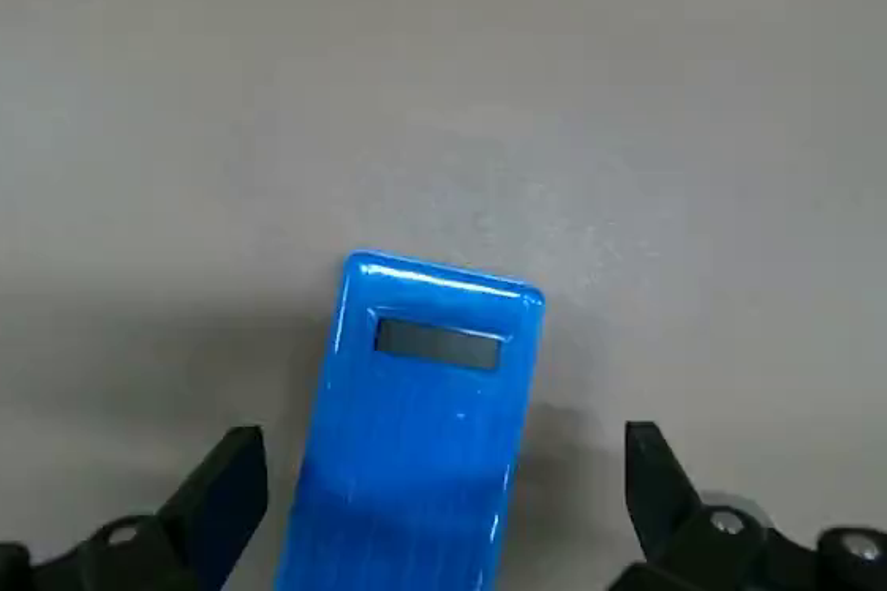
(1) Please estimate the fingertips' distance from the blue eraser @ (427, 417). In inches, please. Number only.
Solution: 0.4
